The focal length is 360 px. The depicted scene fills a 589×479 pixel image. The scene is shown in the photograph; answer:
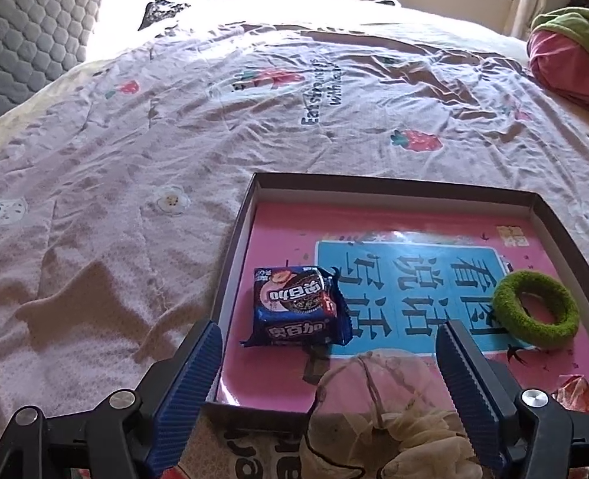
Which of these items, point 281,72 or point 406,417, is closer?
point 406,417

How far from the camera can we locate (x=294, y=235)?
0.323 meters

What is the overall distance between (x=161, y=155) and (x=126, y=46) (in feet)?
1.886

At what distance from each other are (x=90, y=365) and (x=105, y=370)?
13 mm

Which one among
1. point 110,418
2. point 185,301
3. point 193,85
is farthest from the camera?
point 193,85

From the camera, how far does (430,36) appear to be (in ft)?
2.979

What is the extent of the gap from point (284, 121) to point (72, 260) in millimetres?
318

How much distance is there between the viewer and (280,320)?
0.224m

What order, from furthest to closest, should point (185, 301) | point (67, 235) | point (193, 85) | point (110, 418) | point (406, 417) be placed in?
point (193, 85) > point (67, 235) > point (185, 301) > point (406, 417) > point (110, 418)

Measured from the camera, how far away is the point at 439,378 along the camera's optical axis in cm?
16.6

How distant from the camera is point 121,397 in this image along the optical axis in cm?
7.5

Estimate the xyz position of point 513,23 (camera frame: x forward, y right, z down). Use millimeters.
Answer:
(2145, 1711, -1740)

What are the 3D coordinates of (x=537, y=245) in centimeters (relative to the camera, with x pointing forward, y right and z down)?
(30.9, 24.3, 0.8)

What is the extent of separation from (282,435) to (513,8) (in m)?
3.246

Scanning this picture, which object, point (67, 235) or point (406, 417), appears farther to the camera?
point (67, 235)

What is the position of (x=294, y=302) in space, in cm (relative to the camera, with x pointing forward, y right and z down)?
(23.4, 0.0, 4.1)

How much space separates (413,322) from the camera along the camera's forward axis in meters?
0.250

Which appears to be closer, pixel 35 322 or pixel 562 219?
pixel 35 322

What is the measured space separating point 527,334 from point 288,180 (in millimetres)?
251

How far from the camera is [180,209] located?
0.333m

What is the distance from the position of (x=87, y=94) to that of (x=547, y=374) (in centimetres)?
72.2

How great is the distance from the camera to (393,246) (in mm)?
311

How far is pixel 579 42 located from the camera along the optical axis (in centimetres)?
64.4
